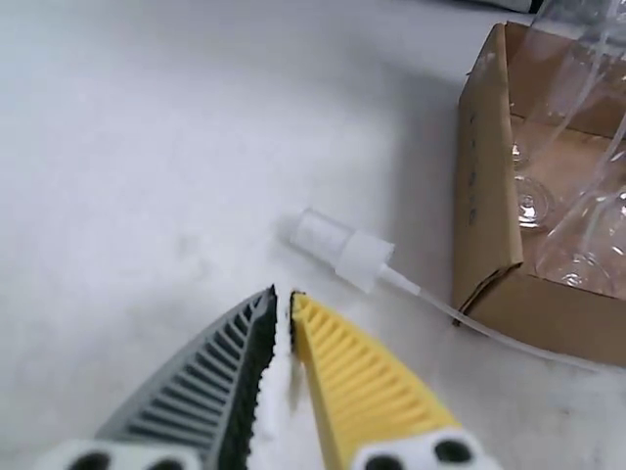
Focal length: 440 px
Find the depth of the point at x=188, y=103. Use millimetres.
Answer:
approximately 259 mm
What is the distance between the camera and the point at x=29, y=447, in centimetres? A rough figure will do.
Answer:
approximately 14 cm
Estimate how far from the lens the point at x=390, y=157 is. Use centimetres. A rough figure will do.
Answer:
approximately 25 cm
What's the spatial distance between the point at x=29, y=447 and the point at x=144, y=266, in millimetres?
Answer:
approximately 75 mm
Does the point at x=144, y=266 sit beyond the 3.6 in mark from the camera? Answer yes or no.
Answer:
yes
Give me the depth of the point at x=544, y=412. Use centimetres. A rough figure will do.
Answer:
approximately 17 cm
